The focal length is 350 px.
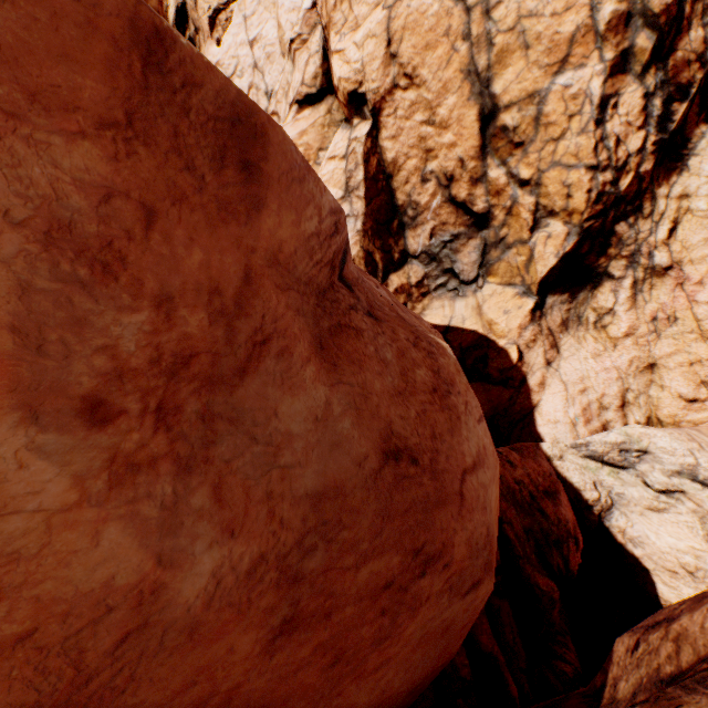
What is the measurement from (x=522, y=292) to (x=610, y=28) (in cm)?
1010

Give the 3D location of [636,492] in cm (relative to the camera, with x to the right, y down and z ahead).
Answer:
(1093, 537, 1369)

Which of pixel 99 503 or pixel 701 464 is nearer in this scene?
pixel 99 503

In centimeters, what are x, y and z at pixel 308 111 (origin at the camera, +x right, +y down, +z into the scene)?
(-289, -1529, 2230)

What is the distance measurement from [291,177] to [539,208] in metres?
16.9

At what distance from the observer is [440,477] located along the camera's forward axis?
143 inches

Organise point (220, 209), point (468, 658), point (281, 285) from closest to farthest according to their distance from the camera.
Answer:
point (220, 209)
point (281, 285)
point (468, 658)

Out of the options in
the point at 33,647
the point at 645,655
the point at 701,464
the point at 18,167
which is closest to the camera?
the point at 18,167

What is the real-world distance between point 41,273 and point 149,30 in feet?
4.18

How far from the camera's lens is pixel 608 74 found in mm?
13477

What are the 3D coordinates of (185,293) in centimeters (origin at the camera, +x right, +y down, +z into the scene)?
(-89, -32, 188)

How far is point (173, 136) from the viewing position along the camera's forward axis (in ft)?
5.71

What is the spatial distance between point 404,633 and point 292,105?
27.0m

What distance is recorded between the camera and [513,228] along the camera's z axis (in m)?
16.8

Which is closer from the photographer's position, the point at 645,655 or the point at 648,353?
the point at 645,655

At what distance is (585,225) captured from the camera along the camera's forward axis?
15281 mm

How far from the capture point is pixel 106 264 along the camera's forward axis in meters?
1.45

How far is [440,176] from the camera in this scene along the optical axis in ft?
58.5

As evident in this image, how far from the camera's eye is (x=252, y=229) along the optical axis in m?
2.29

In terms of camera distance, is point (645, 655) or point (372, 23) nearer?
point (645, 655)

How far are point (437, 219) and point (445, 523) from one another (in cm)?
1827

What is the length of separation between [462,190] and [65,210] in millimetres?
19075

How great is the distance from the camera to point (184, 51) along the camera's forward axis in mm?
1744
